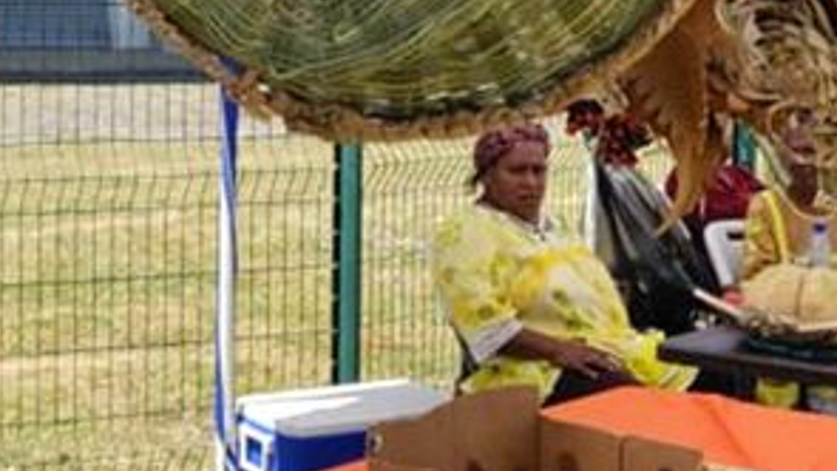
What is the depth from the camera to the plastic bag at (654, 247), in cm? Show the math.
Edges: (600, 157), (689, 331)
Actual size across the line of sight ≈ 38.0 cm
Size in the image = √((689 - 600)² + (331 - 157)²) = 195 px
Focal length ≈ 1790 px
Depth = focal length · actual size / size in the image = 1790 · 38.0 / 195 = 348.8 cm
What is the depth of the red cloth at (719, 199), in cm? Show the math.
Edges: (667, 197), (760, 181)
Actual size across the line of sight ≈ 20.7 cm
Size in the image = √((760 - 667)² + (197 - 181)²) = 94 px
Depth = focal length · actual size / size in the image = 1790 · 20.7 / 94 = 394.2 cm
